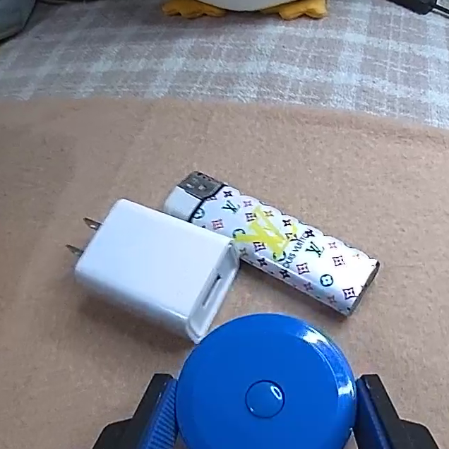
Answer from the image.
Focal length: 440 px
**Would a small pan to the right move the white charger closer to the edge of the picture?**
yes

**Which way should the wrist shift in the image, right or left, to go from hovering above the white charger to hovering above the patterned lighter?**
right

